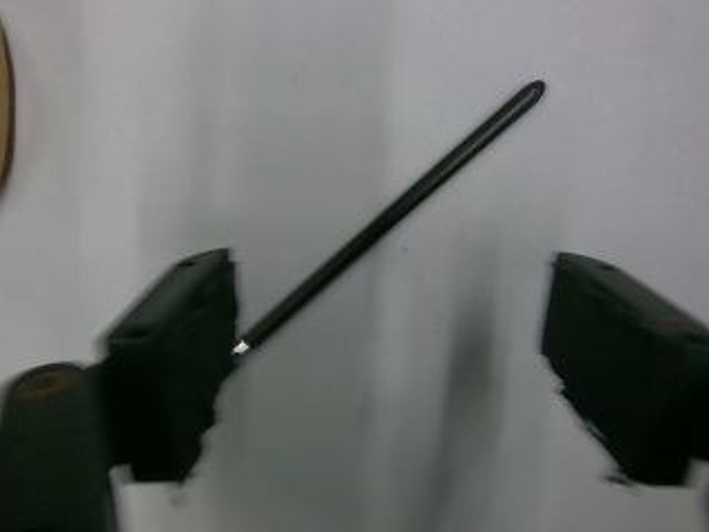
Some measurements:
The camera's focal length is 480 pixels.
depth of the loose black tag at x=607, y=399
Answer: The camera can't see the loose black tag from here.
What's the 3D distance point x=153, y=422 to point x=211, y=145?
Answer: Roughly 10.7 cm in a straight line.
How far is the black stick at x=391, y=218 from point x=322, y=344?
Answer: Somewhere around 4.5 cm.
